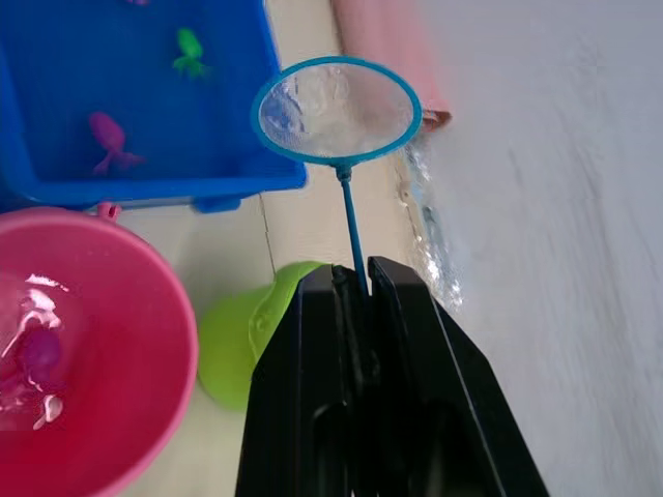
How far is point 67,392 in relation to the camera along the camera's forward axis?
0.229 meters

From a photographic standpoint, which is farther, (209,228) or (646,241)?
(646,241)

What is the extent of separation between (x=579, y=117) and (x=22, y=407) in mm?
689

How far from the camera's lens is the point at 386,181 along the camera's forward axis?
23.92 inches

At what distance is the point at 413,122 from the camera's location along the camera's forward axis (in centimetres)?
17.5

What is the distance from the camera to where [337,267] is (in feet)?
0.280

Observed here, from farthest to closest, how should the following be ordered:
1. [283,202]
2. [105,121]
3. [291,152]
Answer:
[283,202], [105,121], [291,152]

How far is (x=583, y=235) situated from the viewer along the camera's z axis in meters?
0.574

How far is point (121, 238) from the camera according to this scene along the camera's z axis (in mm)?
191

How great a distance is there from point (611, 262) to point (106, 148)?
0.615m

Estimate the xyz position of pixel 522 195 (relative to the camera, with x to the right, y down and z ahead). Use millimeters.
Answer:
(291, -77, 620)

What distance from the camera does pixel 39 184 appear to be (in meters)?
0.181

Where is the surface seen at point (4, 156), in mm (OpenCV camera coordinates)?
(-143, -39, 174)

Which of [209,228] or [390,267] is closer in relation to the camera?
[390,267]

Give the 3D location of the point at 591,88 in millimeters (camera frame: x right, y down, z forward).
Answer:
(365, -222, 567)

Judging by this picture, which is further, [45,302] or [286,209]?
[286,209]

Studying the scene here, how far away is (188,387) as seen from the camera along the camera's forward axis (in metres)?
0.208

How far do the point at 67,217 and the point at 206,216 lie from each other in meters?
0.177

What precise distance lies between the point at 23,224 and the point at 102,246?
0.125ft

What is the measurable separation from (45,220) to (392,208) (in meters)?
0.488

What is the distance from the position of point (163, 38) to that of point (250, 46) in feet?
0.233

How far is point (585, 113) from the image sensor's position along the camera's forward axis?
22.50 inches

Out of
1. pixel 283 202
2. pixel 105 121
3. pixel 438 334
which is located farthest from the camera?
pixel 283 202
